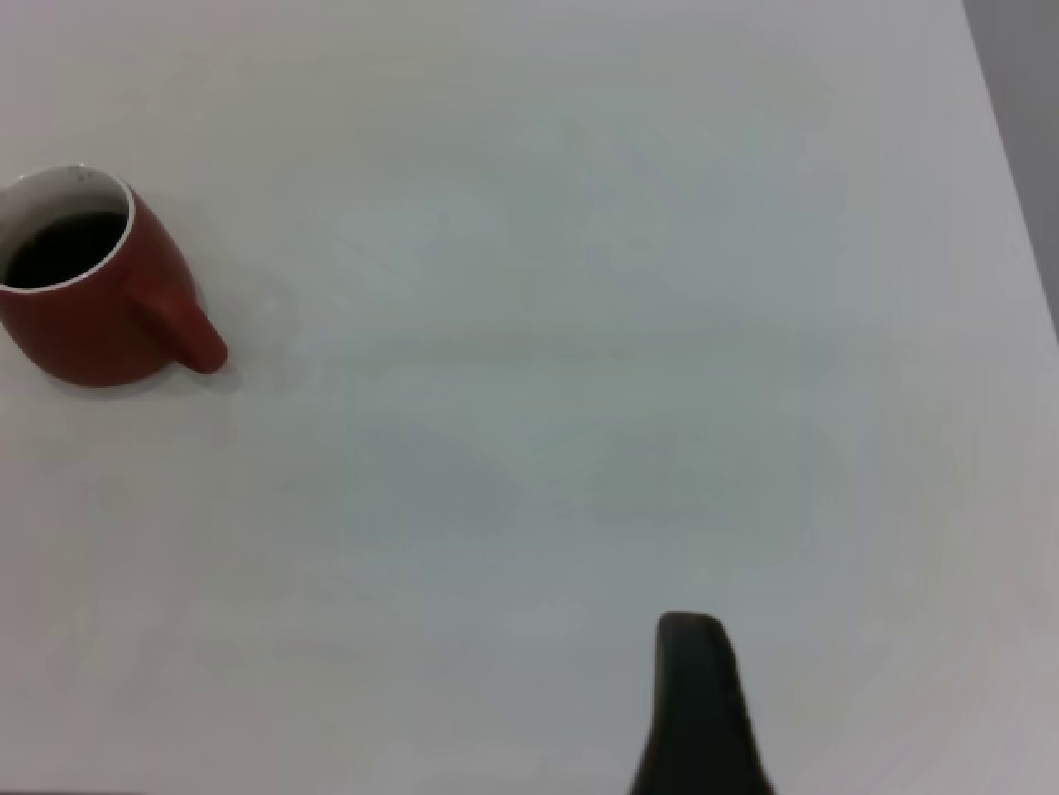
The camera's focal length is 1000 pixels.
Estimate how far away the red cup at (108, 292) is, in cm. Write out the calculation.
Actual span: about 11.4 cm
Edge pixels: (92, 169), (120, 384)
Apparent span = sqrt((120 - 92)^2 + (384 - 169)^2) = 217 px
Distance = focal length * actual span / apparent span = 1000 * 11.4 / 217 = 52.5 cm
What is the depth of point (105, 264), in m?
0.489
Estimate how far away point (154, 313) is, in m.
0.512
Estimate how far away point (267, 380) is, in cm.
56.0
